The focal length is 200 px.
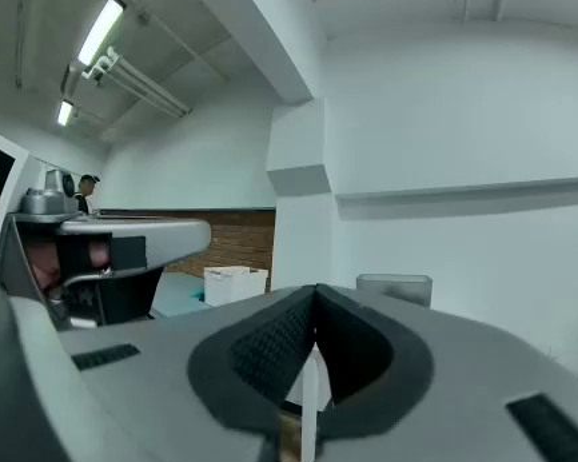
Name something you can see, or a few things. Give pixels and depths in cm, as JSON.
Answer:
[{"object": "grey bin", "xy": [394, 287], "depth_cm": 81.8}, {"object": "white perforated basket", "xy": [235, 285], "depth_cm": 111.6}]

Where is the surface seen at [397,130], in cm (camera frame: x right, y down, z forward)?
(66.5, -60.8, 102.6)

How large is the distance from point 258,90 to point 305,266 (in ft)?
5.663

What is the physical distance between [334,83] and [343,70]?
157 mm

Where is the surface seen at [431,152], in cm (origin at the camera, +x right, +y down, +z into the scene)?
(81.7, -42.3, 92.0)

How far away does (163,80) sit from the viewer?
2.042 meters

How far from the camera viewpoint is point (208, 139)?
195.6cm

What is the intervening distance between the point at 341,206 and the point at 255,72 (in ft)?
5.800

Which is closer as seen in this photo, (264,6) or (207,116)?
(264,6)

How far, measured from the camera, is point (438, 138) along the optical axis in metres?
0.899

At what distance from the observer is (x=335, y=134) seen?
1.228 m

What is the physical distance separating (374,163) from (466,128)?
2.032 ft

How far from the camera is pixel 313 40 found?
108.9 centimetres

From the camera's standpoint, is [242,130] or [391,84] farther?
[242,130]

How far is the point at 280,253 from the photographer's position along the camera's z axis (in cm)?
131.4

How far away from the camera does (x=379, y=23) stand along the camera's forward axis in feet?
3.506

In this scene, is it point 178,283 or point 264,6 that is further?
point 178,283

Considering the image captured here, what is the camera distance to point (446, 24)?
2.634ft
